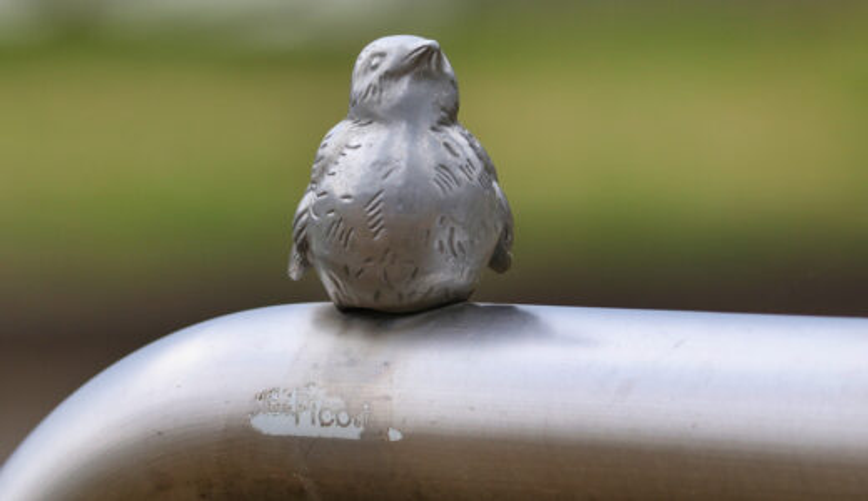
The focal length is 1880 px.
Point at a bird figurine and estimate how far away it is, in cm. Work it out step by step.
Position in the image: (399, 189)
Opposite edges: (396, 309), (409, 35)
Apparent span = sqrt((409 - 396)^2 + (309 - 35)^2) = 274 px
True span: about 6.7 cm
Depth = focal length * true span / apparent span = 1880 * 6.7 / 274 = 46.0 cm
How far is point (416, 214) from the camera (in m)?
0.451
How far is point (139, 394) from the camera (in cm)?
46.1
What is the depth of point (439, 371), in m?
0.444
